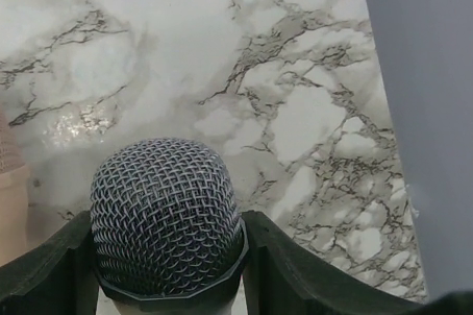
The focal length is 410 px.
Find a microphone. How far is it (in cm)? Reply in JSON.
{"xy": [165, 217], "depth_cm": 10.5}
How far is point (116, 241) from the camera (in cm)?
10.9
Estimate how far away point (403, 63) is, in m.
0.284
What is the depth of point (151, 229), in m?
0.106
